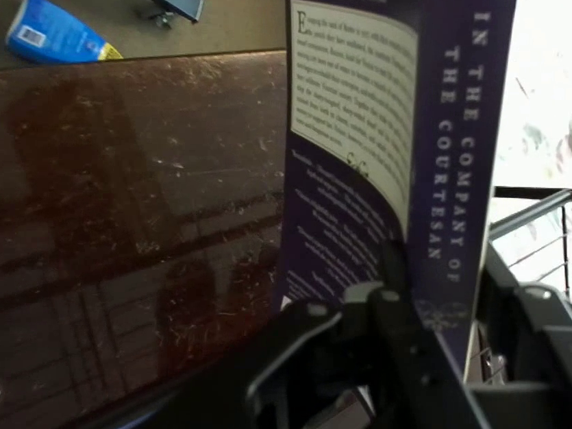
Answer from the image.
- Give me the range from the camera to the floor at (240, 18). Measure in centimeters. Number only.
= 124.9
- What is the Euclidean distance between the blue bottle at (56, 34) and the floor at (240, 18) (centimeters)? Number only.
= 43.6
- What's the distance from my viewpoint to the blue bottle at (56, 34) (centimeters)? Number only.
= 98.0
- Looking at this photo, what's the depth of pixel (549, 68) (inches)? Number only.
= 54.0
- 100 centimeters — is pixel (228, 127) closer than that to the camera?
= Yes.
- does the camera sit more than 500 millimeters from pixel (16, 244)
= No.
